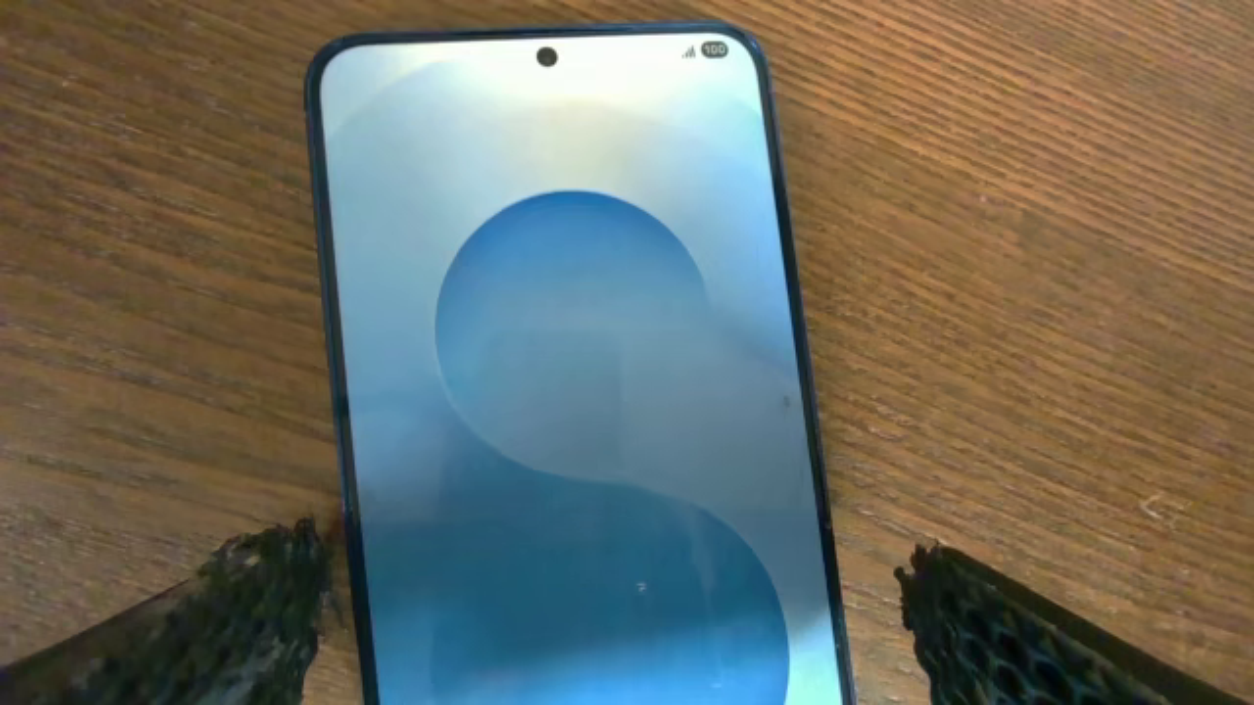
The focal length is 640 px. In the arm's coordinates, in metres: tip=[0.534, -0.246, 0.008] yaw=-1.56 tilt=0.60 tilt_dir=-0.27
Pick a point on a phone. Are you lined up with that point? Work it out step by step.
Phone: pixel (590, 525)
Spot straight below the gripper: (613, 567)
Gap right in the picture ≈ -0.004 m
Gap up in the picture ≈ 0.007 m
Picture right, in the arm's axes = (cos(yaw), sin(yaw)) = (cos(-1.56), sin(-1.56)) = (0.011, -1.000)
Picture up, in the arm's axes = (-sin(yaw), cos(yaw)) = (1.000, 0.011)
Move = gap right × picture right + gap up × picture up = -0.004 × (0.011, -1.000) + 0.007 × (1.000, 0.011) = (0.007, 0.004) m
Goal = tip + move = (0.534, -0.246) + (0.007, 0.004) = (0.541, -0.242) m
Distance to move = √(0.007² + 0.004²) = 0.008 m
Lined up (within 0.02 m)? 0.008 < 0.02, so yes
